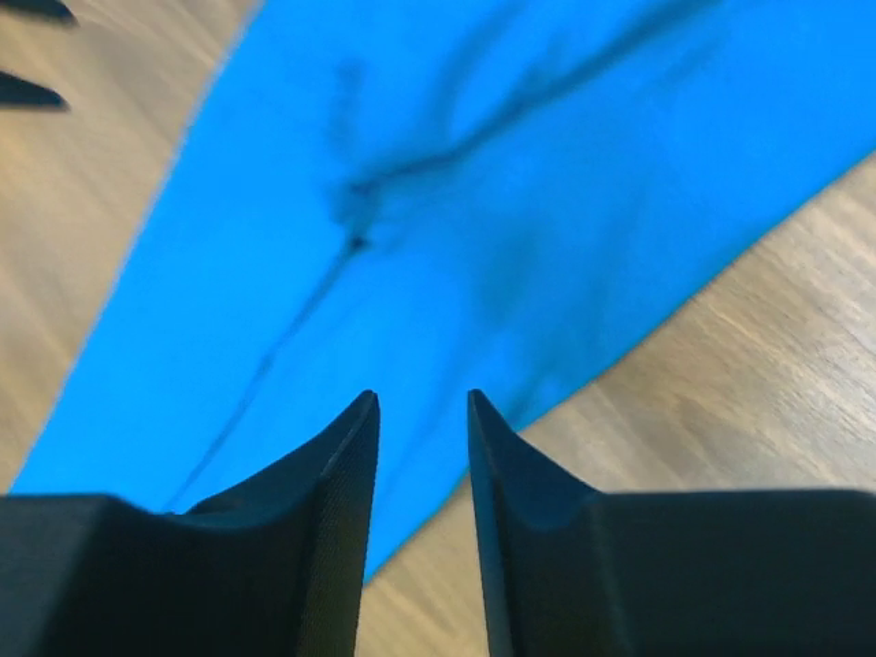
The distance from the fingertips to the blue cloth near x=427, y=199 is 9.5 cm.
